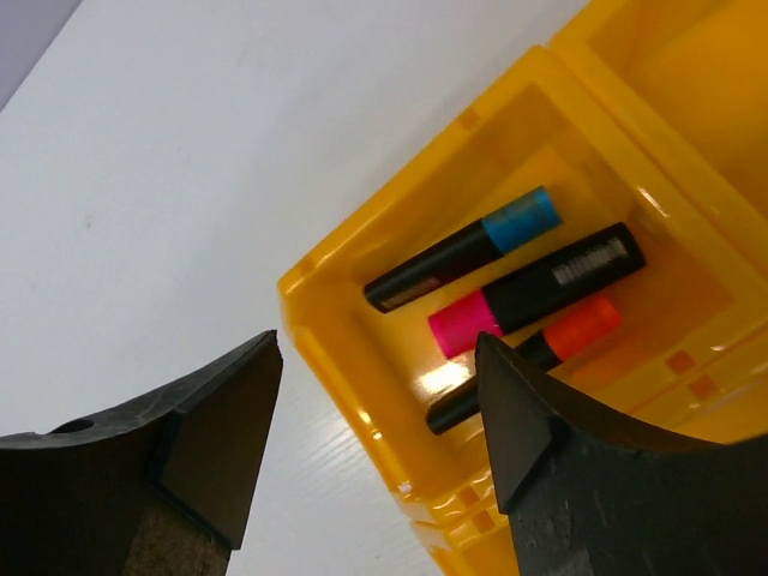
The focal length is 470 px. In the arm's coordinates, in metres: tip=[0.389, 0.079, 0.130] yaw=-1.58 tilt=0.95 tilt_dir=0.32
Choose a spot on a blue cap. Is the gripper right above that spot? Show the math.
Blue cap: pixel (529, 216)
Where the gripper would land: (459, 325)
Offset right in the picture: about 0.034 m
Offset up in the picture: about 0.050 m
Picture right, in the arm's axes = (cos(yaw), sin(yaw)) = (cos(-1.58), sin(-1.58)) = (-0.009, -1.000)
Picture up, in the arm's axes = (-sin(yaw), cos(yaw)) = (1.000, -0.009)
Move = offset right * picture right + offset up * picture up = 0.034 * (-0.009, -1.000) + 0.050 * (1.000, -0.009) = (0.050, -0.034) m
Goal = tip + move = (0.389, 0.079) + (0.050, -0.034) = (0.439, 0.045) m
Length of the move = sqrt(0.050^2 + (-0.034)^2) = 0.060 m
Lined up (within 0.02 m)? 0.060 >= 0.02, so no
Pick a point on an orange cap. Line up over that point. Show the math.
Orange cap: pixel (593, 318)
Where the gripper would land: (459, 325)
Offset right in the picture: about 0.061 m
Offset up in the picture: about 0.005 m
Picture right, in the arm's axes = (cos(yaw), sin(yaw)) = (cos(-1.58), sin(-1.58)) = (-0.009, -1.000)
Picture up, in the arm's axes = (-sin(yaw), cos(yaw)) = (1.000, -0.009)
Move = offset right * picture right + offset up * picture up = 0.061 * (-0.009, -1.000) + 0.005 * (1.000, -0.009) = (0.004, -0.061) m
Goal = tip + move = (0.389, 0.079) + (0.004, -0.061) = (0.393, 0.018) m
Length of the move = sqrt(0.004^2 + (-0.061)^2) = 0.061 m
Lined up to begin with (within 0.02 m)? 0.061 >= 0.02, so no
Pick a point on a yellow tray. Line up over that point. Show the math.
Yellow tray: pixel (676, 66)
Where the gripper would land: (459, 325)
Offset right in the picture: about 0.096 m
Offset up in the picture: about 0.119 m
Picture right, in the arm's axes = (cos(yaw), sin(yaw)) = (cos(-1.58), sin(-1.58)) = (-0.009, -1.000)
Picture up, in the arm's axes = (-sin(yaw), cos(yaw)) = (1.000, -0.009)
Move = offset right * picture right + offset up * picture up = 0.096 * (-0.009, -1.000) + 0.119 * (1.000, -0.009) = (0.118, -0.097) m
Goal = tip + move = (0.389, 0.079) + (0.118, -0.097) = (0.507, -0.018) m
Length of the move = sqrt(0.118^2 + (-0.097)^2) = 0.153 m
Lined up to begin with (within 0.02 m)? 0.153 >= 0.02, so no
